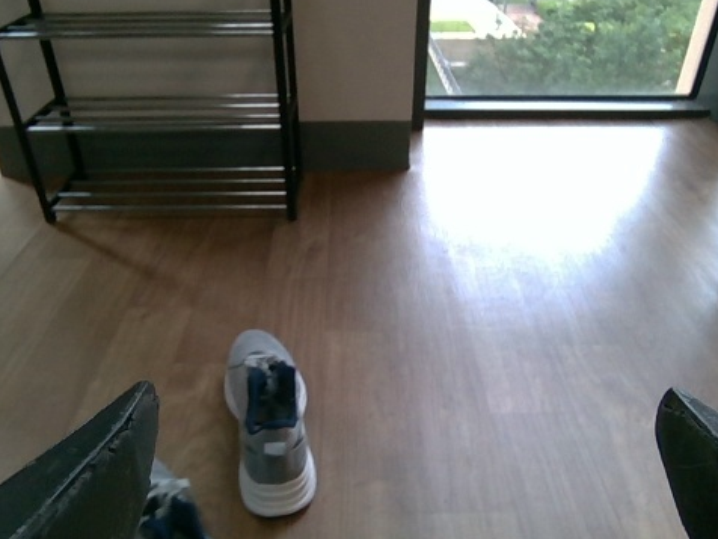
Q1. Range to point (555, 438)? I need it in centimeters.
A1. about 74.2 cm

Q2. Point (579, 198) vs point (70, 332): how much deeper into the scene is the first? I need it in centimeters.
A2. about 36.7 cm

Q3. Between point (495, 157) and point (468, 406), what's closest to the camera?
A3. point (468, 406)

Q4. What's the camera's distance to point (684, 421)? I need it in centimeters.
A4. about 9.2 cm

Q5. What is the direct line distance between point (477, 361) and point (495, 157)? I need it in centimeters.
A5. about 74.6 cm

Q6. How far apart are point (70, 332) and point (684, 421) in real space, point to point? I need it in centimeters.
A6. about 95.9 cm

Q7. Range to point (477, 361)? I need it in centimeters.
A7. about 85.7 cm

